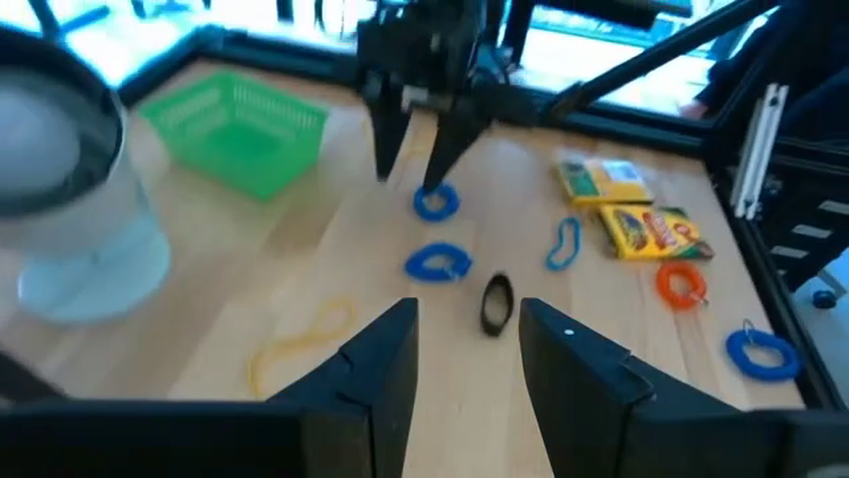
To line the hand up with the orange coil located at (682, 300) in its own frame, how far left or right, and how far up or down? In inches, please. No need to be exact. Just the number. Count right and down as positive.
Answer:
[9, 5]
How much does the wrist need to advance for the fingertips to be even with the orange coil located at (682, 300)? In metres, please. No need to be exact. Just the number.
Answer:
0.25
